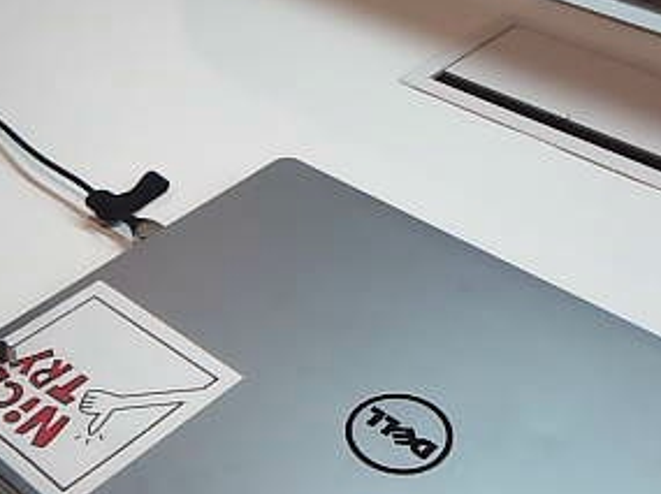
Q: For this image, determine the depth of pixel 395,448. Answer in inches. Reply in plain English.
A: The distance from the camera to pixel 395,448 is 15.4 inches.
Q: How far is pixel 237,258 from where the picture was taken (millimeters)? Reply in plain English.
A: The depth of pixel 237,258 is 476 millimeters.
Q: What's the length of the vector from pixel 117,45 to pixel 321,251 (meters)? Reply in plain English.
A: Taking depth into account, pixel 117,45 and pixel 321,251 are 0.272 meters apart.
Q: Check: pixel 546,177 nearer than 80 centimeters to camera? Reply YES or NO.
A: YES
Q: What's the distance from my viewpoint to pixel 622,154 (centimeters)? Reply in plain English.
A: The distance from the camera to pixel 622,154 is 59.1 centimeters.
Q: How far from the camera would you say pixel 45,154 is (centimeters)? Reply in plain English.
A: The estimated depth of pixel 45,154 from the camera is 57.9 centimeters.
